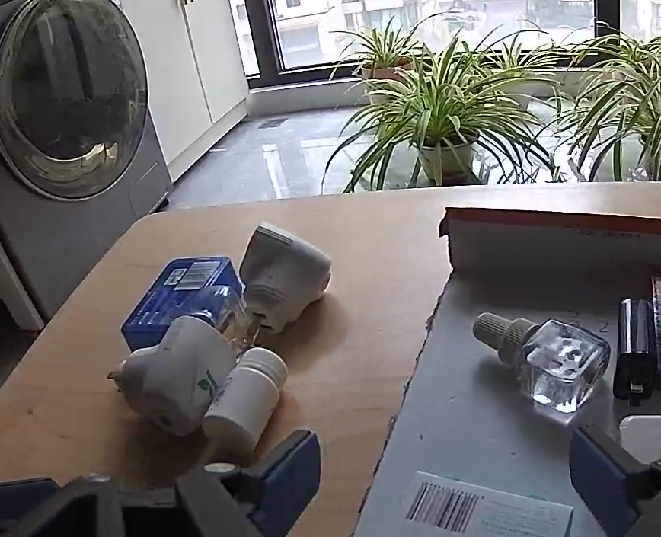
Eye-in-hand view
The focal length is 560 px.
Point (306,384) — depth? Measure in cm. Point (306,384) sits about 33.9 cm away.
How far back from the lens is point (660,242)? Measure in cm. It's 31.7 cm away.
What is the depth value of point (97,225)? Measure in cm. It's about 128.9 cm away.
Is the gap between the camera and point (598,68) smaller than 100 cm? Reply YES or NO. NO
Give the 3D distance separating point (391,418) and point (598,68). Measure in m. roughly 1.779 m
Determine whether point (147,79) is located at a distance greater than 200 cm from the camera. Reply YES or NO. NO
